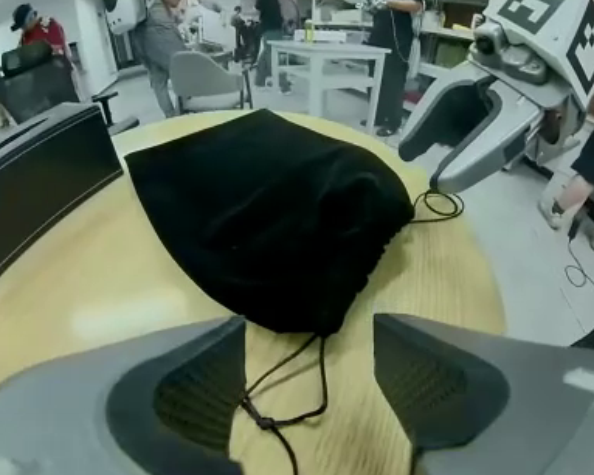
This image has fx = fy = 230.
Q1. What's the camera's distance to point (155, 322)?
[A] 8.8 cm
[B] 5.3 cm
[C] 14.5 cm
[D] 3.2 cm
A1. C

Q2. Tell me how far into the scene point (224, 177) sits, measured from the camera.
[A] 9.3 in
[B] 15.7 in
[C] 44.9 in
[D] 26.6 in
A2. A

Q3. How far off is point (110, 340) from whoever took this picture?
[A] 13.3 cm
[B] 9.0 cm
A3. A

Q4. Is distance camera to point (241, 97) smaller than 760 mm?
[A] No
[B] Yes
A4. A

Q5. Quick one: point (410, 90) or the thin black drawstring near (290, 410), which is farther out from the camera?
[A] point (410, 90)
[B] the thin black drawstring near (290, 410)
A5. A

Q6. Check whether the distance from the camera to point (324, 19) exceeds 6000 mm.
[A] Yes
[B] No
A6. B

